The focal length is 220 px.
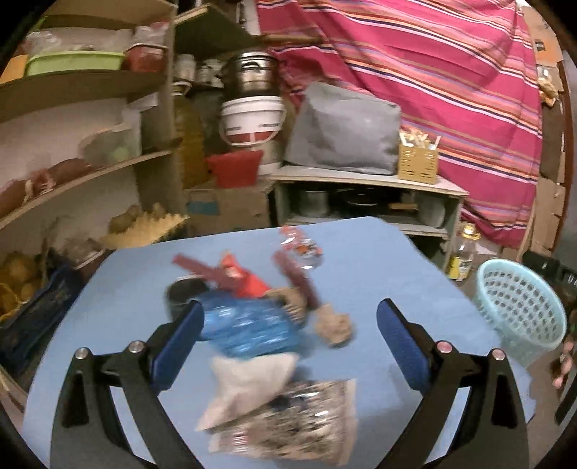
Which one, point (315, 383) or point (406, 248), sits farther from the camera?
point (406, 248)

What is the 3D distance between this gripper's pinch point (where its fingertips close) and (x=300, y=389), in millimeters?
121

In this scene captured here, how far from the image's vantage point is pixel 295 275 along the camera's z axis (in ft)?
0.831

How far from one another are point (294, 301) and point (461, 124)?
1.232m

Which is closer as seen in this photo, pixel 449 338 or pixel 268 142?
pixel 449 338

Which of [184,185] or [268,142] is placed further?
[268,142]

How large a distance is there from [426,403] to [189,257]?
45.4 centimetres

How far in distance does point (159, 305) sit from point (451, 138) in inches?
52.03

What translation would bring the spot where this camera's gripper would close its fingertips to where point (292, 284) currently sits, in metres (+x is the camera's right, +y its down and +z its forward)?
(0.005, 0.025, 0.142)

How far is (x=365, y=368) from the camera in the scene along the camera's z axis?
0.203 meters

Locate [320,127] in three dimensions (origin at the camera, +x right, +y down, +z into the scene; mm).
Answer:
(127, -433, 799)

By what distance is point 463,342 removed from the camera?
19.7 centimetres

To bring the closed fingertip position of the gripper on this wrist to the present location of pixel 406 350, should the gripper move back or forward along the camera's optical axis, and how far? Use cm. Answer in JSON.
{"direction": "back", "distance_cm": 5.9}

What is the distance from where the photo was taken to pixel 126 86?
47.8 cm

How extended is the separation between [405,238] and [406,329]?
0.483 m

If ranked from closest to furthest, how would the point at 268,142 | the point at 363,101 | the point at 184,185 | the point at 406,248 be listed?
1. the point at 406,248
2. the point at 363,101
3. the point at 184,185
4. the point at 268,142

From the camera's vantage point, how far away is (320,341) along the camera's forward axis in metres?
0.245

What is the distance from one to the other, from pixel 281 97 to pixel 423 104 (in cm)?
71.1

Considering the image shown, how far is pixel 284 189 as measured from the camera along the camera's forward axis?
86.8cm

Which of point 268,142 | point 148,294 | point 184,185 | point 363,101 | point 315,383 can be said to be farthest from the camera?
point 268,142

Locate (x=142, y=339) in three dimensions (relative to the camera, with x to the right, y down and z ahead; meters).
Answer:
(-0.205, 0.143, 0.237)

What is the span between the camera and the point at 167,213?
81.3 centimetres

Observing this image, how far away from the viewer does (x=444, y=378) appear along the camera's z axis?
4.6 cm

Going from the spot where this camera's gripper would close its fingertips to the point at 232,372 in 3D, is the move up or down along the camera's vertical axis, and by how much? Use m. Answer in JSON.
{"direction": "down", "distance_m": 0.087}

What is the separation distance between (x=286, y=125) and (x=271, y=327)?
1.011 meters

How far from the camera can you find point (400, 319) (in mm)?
83

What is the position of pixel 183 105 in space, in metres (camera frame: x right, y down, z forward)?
(-0.450, -0.560, 0.751)
